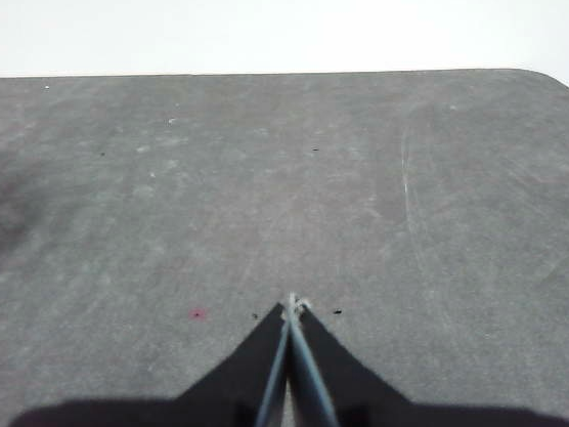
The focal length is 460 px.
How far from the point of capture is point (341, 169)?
45.8cm

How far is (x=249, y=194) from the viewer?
16.66 inches

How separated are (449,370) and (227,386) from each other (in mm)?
209

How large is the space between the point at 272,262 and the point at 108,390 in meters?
0.137

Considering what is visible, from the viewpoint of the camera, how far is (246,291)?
1.029 ft

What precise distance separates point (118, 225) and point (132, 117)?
0.247m

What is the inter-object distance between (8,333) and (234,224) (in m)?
0.172

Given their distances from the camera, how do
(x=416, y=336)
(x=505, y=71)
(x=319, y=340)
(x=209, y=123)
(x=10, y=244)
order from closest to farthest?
(x=319, y=340) < (x=416, y=336) < (x=10, y=244) < (x=209, y=123) < (x=505, y=71)

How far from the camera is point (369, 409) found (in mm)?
57

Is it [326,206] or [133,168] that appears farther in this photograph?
[133,168]

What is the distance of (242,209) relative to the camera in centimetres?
40.1

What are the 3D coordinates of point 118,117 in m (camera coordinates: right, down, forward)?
(-0.207, -0.120, 0.586)

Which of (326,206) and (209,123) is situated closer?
(326,206)

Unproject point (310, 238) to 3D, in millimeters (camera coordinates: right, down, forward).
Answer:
(21, 20, 364)

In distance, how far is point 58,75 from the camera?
2.389 ft

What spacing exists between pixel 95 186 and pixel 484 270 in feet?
1.126

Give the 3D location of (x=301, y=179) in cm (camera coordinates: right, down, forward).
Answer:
(1.6, -3.3, 44.4)

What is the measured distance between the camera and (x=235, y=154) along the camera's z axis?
0.492 m

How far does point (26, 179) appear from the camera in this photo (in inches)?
17.72

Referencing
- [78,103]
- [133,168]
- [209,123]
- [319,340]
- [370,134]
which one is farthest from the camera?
[78,103]

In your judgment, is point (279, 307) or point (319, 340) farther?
point (279, 307)

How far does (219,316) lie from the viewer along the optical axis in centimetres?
29.4

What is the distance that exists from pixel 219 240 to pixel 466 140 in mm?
307
